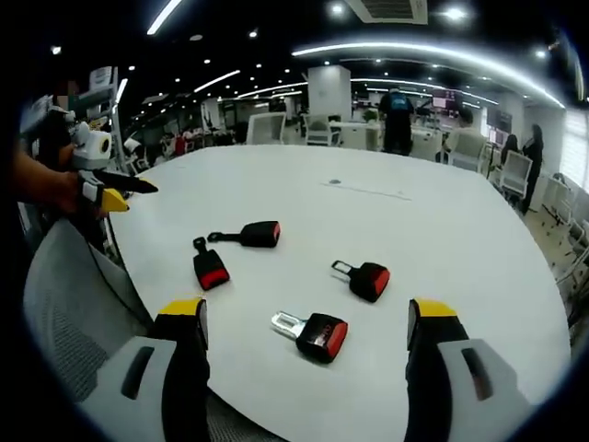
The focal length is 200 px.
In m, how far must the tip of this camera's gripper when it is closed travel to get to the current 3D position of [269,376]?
0.130

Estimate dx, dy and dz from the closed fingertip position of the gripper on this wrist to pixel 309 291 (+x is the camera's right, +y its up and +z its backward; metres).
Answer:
(0.009, -0.050, -0.149)

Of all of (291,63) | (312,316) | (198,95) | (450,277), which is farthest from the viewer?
(198,95)

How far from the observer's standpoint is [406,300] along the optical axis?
0.235m

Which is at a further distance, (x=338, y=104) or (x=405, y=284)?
(x=338, y=104)

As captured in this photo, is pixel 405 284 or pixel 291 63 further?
pixel 291 63

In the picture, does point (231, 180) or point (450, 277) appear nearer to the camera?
point (450, 277)

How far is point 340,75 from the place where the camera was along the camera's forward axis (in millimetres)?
4261

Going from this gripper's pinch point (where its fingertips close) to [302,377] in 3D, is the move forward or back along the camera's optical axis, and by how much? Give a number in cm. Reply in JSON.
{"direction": "forward", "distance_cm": 3.5}

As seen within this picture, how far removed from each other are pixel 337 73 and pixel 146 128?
601.3 centimetres

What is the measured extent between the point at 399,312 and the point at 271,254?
24.2cm

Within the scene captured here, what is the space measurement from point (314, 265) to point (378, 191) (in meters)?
0.373

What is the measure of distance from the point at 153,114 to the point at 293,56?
4.791 meters

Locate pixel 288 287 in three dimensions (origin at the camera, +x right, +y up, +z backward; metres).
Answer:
(-0.019, -0.110, -0.284)

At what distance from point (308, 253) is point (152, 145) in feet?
21.776

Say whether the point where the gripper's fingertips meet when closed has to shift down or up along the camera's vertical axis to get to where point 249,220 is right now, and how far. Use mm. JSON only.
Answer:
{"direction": "up", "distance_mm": 51}

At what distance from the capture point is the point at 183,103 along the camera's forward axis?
4.791 metres

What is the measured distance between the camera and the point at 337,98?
451.1 centimetres

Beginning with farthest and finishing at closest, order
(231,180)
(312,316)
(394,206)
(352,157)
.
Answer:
(352,157) → (231,180) → (394,206) → (312,316)

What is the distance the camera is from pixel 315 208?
1.659 feet

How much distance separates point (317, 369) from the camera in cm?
16.7

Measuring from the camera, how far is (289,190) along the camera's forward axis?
0.629 m

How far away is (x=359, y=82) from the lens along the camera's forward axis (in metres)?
4.972

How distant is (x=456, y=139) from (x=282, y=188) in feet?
8.290

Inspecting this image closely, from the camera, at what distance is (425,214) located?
17.25 inches

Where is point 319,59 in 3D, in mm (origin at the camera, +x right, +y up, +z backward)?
(521, 4391, -4131)

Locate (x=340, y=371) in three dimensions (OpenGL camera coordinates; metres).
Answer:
(0.044, -0.173, -0.162)
